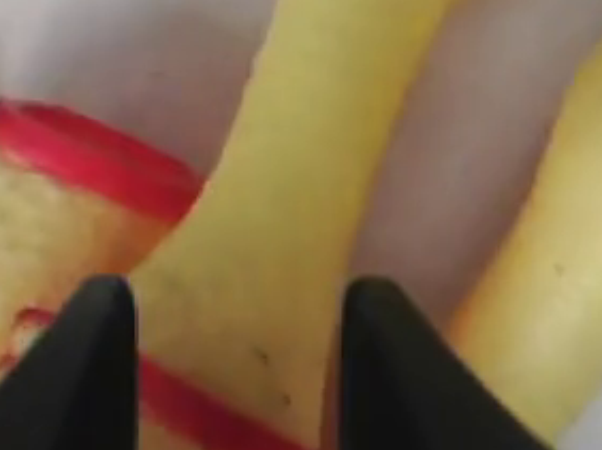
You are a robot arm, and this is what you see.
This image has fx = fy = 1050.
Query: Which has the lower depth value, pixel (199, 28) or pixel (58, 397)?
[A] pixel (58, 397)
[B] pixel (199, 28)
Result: A
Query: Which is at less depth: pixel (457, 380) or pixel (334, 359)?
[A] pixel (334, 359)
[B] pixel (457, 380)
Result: B
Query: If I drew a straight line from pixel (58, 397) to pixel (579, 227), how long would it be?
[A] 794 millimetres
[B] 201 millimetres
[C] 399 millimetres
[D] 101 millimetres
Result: D
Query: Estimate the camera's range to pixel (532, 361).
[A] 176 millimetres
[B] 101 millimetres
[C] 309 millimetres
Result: A
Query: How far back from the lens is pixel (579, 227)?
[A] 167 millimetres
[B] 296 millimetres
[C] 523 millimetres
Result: A
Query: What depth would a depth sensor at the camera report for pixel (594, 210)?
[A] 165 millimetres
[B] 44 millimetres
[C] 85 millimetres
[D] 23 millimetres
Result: A
